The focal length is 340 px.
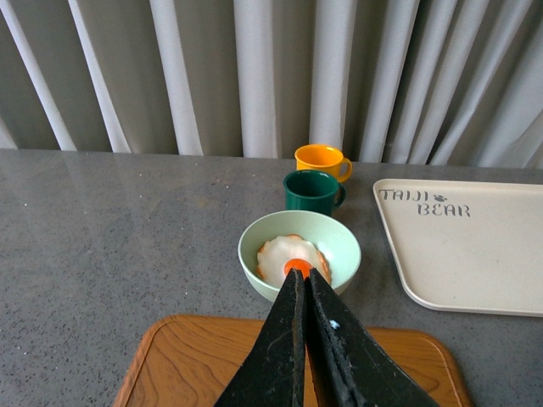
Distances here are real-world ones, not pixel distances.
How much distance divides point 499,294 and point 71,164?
69.9cm

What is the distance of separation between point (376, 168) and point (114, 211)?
45.0 centimetres

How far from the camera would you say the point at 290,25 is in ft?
1.73

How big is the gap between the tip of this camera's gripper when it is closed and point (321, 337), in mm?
26

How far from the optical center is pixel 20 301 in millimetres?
365

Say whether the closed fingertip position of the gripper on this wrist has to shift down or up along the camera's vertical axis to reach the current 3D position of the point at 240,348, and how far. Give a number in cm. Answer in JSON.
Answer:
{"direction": "down", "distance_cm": 10.4}

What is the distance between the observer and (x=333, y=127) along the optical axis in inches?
23.57

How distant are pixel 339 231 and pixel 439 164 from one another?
0.36 metres

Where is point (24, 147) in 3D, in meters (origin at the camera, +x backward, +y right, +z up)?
(-0.691, -0.508, 0.125)

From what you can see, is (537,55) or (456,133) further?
(456,133)

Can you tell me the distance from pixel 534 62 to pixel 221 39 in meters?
0.49

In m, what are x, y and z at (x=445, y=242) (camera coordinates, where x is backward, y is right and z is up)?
(-0.446, 0.232, -0.046)

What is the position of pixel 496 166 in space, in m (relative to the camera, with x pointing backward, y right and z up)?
(-0.627, 0.422, 0.078)

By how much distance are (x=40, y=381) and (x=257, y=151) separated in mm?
475

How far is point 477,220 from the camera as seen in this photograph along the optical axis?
1.595 ft

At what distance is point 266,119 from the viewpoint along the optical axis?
59.8 cm

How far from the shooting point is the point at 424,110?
574mm

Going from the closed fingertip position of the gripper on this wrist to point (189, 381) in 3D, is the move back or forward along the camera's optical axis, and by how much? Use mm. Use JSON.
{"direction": "forward", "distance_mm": 176}

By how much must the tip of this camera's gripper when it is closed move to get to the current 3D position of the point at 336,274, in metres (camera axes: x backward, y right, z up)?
(-0.276, 0.064, -0.052)

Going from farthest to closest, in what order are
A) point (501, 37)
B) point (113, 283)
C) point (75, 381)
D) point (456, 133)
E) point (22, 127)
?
point (22, 127), point (456, 133), point (501, 37), point (113, 283), point (75, 381)

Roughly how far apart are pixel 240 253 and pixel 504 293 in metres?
0.30

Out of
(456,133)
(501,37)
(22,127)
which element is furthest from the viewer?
(22,127)

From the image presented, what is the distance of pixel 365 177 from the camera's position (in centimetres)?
59.2

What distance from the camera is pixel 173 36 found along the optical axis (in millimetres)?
517

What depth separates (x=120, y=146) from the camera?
0.66 m

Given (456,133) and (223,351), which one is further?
(456,133)
